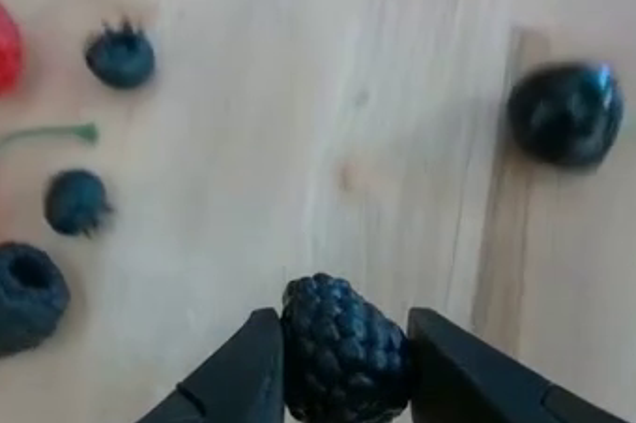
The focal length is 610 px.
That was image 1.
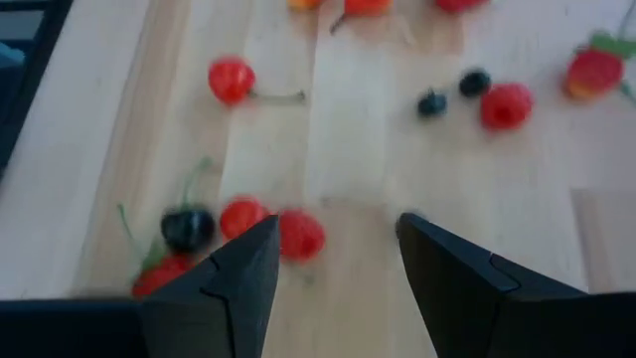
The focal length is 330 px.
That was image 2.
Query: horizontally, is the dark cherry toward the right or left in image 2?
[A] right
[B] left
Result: [B]
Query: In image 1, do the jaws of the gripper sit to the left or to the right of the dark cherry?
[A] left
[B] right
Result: [A]
